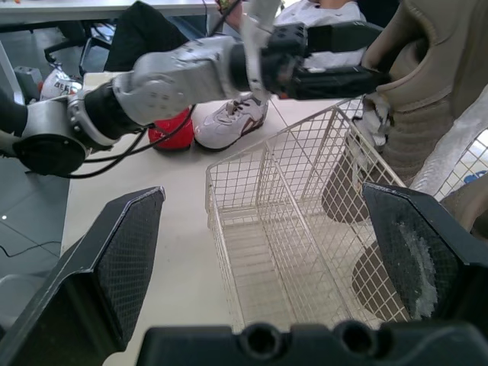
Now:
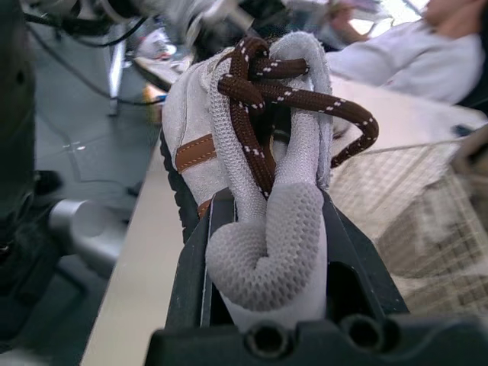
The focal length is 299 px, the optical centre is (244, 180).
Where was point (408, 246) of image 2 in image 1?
[344, 212]
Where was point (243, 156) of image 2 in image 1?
moved
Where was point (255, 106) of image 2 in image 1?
moved
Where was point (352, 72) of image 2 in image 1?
hidden
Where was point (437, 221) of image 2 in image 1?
[360, 179]
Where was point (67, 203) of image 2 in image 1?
out of view
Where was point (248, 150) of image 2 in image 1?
moved
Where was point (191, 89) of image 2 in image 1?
moved
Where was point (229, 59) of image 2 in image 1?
moved
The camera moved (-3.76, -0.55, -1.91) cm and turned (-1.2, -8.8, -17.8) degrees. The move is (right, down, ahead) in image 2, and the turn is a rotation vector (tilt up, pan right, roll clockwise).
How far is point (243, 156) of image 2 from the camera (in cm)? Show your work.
In image 1: it moved, so can't triangulate
Estimated depth ≈ 7.6 cm
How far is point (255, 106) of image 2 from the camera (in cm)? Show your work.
In image 1: it moved, so can't triangulate
Estimated depth ≈ 7.8 cm
